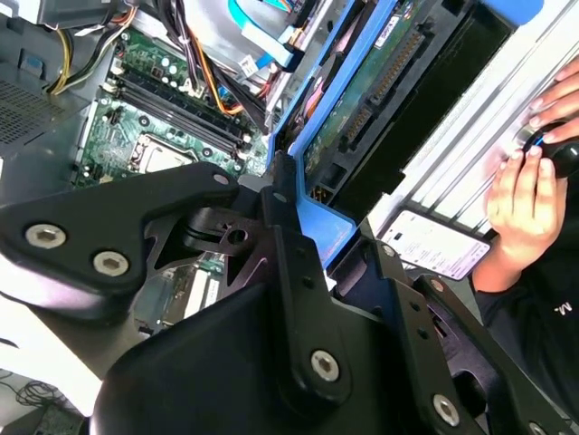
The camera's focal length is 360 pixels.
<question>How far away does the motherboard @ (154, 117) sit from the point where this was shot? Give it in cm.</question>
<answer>39.0</answer>
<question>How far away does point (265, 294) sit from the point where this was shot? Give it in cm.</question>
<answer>8.5</answer>
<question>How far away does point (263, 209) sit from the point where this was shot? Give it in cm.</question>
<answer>11.3</answer>
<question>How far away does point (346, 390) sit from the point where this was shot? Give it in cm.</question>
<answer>6.5</answer>
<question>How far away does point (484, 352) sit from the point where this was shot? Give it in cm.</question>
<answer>9.9</answer>
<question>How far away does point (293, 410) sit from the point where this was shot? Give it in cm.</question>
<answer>6.3</answer>
